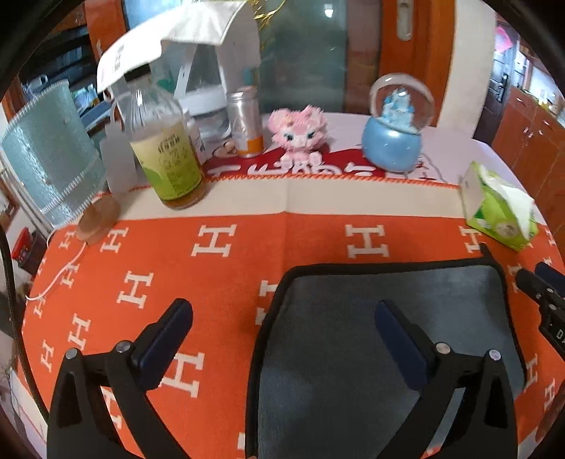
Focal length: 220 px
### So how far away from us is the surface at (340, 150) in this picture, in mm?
about 342 millimeters

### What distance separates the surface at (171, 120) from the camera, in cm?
about 19.2 centimeters

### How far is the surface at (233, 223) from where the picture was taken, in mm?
about 258 millimeters

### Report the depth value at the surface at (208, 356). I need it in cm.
about 16.8 centimeters

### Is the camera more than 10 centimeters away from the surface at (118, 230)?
yes

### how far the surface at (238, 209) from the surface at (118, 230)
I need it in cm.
about 20.0 centimeters

